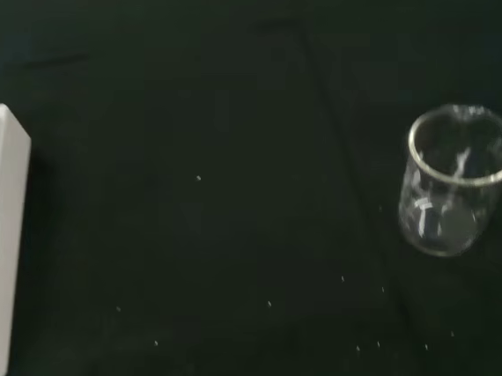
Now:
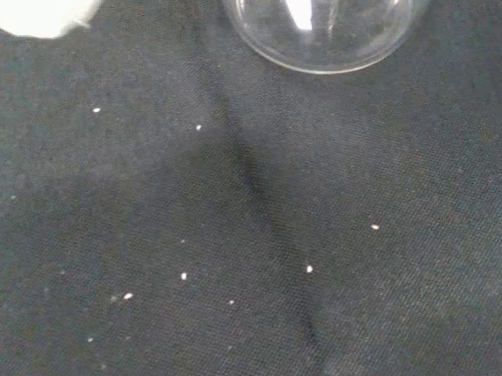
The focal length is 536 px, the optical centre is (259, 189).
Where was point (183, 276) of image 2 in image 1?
[377, 343]
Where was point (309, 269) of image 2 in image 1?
[426, 346]
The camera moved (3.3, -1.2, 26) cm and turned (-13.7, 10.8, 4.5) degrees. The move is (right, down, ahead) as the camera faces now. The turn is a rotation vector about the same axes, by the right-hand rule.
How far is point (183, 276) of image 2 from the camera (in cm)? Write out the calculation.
Match in image 1: (377, 343)
Lens distortion: small
With the camera's turn undone = (377, 343) rotated by (13.7, -10.8, -4.5) degrees = (277, 203)
Disparity in x = 277 - 183 = 94 px
Pixels from centre = 277 - 259 = 18 px
Depth = (focal length * move right - pixels from centre * move ahead) / disparity = (536 * 3.3 - 18 * 26) / 94 = (1768.8 - 468) / 94 = 1300.8 / 94 = 13.8 cm
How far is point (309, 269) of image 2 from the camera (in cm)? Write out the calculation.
Match in image 1: (426, 346)
Lens distortion: small
With the camera's turn undone = (426, 346) rotated by (13.7, -10.8, -4.5) degrees = (322, 201)
Disparity in y = 201 - 269 = -68 px
Pixels from centre = 201 - 189 = 12 px
Depth = (focal length * move down - pixels from centre * move ahead) / disparity = (536 * (-1.2) - 12 * 26) / (-68) = (-643.2 - 312) / (-68) = -955.2 / (-68) = 14.0 cm
